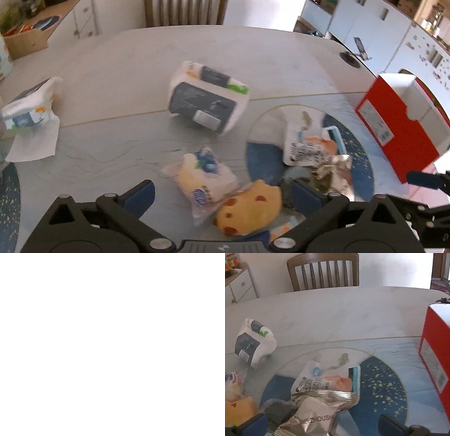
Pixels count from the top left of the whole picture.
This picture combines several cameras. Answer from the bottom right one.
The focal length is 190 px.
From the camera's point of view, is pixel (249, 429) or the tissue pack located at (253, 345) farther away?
tissue pack located at (253, 345)
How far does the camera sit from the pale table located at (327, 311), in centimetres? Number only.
50.4
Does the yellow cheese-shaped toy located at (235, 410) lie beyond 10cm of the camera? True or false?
True.
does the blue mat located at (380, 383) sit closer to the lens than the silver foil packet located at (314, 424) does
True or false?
False.
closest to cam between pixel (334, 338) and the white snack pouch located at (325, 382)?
white snack pouch located at (325, 382)
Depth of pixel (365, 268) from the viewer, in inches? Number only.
46.9
